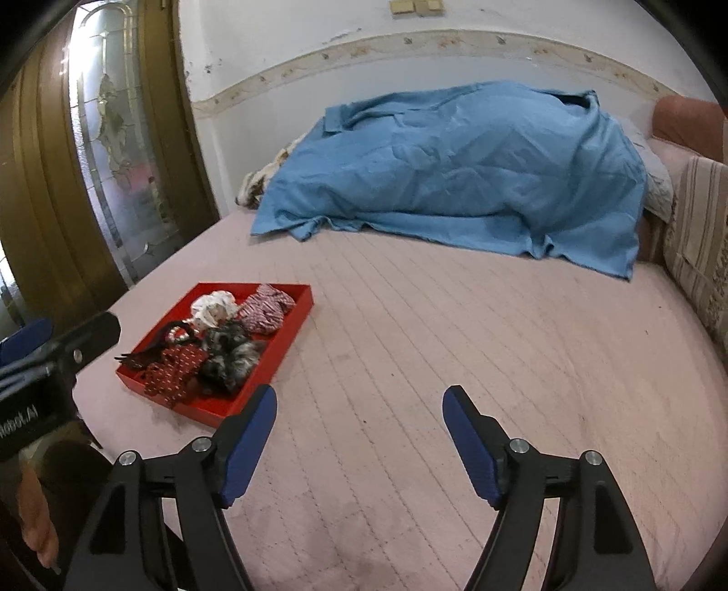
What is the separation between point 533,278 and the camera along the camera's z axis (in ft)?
1.342

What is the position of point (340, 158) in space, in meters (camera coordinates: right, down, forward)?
(-0.051, -0.413, 0.659)

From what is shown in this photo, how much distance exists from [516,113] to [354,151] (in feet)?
1.377

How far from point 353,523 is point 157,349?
1.115 feet

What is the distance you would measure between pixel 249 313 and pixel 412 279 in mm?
257

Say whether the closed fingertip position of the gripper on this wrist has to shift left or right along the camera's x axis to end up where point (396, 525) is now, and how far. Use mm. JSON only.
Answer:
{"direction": "right", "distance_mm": 28}

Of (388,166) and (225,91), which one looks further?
(225,91)

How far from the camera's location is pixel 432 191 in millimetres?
538

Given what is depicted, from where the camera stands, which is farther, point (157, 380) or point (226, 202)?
point (226, 202)

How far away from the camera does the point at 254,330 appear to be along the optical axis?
367 millimetres

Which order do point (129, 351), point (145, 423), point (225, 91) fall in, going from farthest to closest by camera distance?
1. point (225, 91)
2. point (129, 351)
3. point (145, 423)

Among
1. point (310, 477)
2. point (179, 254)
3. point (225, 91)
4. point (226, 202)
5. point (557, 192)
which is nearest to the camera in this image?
point (310, 477)

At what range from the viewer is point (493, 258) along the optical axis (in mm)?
472

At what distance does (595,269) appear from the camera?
0.401 metres

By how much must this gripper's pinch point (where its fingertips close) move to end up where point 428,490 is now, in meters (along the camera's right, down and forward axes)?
(0.056, 0.109, 0.062)

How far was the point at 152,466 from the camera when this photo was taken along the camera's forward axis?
6.0 cm

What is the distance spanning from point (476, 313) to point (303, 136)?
2.690ft

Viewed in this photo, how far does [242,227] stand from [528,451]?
851mm

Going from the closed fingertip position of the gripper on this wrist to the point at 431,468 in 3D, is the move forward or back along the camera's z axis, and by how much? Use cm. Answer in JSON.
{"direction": "forward", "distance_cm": 7.9}

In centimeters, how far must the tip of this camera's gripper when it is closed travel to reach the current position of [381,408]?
15.1

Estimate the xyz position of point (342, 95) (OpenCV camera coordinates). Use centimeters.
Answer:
(-5.9, -76.1, 75.4)

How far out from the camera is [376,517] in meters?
0.178

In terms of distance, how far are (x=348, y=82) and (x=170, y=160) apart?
2.678ft

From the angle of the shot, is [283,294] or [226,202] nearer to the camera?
[283,294]

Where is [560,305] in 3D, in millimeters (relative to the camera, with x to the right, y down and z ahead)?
(309, -13, 347)

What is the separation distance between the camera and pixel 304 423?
0.259 meters

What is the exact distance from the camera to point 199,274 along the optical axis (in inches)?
22.37
